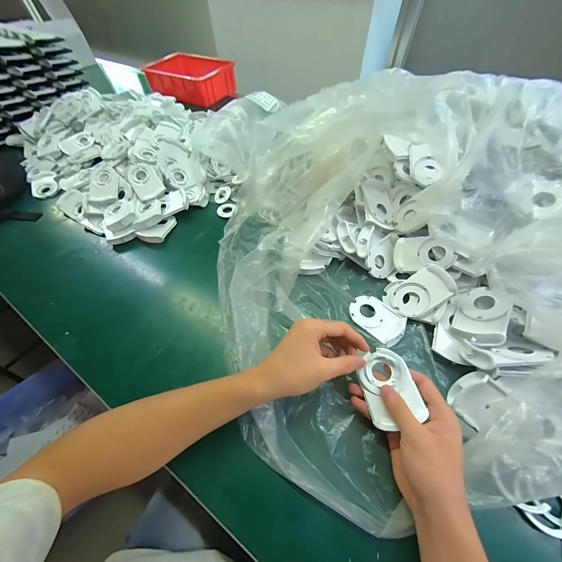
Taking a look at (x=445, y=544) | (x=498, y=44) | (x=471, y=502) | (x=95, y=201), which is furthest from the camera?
(x=498, y=44)

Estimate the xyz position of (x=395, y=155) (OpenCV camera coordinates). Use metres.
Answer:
(0.189, -0.208, 0.400)

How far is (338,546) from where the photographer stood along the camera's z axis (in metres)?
0.235

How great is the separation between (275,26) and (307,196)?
1.467 m

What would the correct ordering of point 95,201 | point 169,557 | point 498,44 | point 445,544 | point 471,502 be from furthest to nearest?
point 498,44 → point 95,201 → point 169,557 → point 471,502 → point 445,544

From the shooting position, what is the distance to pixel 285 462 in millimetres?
263

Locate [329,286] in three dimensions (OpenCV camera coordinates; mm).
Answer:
(82, 9, 408)

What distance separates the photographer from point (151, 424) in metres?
0.239

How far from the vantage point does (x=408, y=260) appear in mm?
393

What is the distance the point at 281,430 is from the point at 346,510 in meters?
0.095

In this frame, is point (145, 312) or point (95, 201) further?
point (95, 201)

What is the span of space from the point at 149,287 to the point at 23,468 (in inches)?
10.19

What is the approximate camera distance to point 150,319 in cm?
38.0

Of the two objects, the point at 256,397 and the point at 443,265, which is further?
the point at 443,265

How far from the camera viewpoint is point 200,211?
0.539 m

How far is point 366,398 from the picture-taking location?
0.280 meters

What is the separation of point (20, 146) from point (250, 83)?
1.209m

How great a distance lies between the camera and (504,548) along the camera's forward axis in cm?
23.8

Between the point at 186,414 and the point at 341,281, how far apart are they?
11.58 inches

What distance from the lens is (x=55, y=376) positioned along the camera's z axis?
940mm

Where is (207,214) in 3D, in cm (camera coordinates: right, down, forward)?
(-16.3, -14.8, 53.4)

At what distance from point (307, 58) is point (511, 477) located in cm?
189.3

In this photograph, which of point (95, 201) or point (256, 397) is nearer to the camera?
point (256, 397)
